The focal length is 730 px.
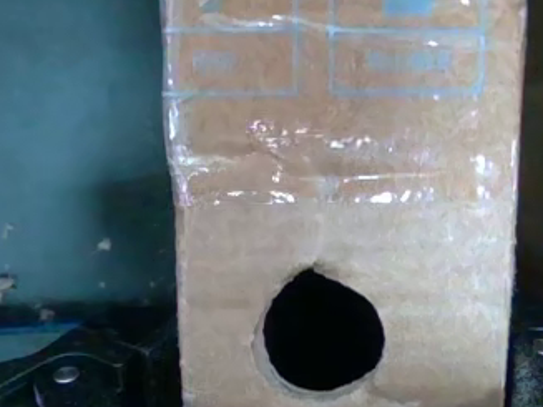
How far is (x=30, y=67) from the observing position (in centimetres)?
22.6

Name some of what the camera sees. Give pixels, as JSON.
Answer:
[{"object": "cardboard box", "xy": [336, 203]}]

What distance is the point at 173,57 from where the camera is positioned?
103 mm

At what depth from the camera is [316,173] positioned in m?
0.10

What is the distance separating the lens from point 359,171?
106 mm
